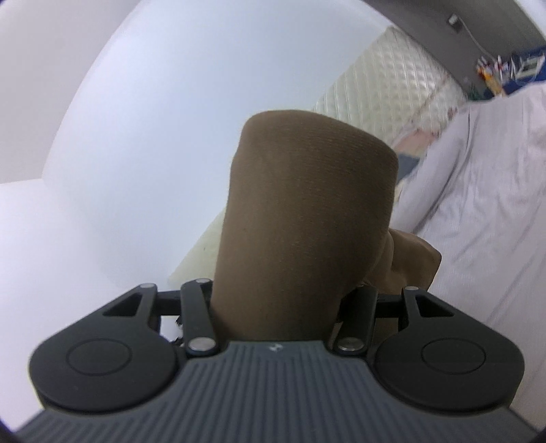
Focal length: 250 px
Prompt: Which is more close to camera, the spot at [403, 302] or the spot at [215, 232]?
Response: spot at [403, 302]

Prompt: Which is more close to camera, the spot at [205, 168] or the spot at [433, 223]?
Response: spot at [433, 223]

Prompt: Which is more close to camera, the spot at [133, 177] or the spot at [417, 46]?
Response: spot at [417, 46]

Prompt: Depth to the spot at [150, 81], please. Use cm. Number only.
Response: 116.9

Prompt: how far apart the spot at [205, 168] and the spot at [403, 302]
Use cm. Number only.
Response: 120.4

